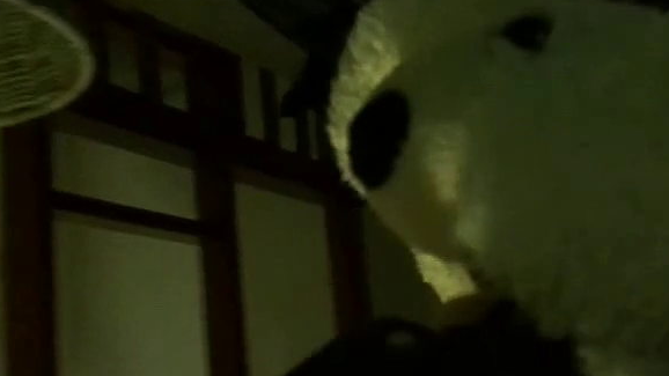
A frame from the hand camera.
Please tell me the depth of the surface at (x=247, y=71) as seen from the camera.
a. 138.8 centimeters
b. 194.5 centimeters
a

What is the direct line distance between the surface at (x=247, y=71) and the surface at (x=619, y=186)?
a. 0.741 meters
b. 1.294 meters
b

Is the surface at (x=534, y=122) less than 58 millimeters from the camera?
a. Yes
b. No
b

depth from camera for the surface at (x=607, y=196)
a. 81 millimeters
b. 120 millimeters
b

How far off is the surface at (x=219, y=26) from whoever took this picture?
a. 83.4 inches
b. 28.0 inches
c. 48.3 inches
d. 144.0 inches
c

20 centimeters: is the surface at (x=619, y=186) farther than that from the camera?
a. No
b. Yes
a

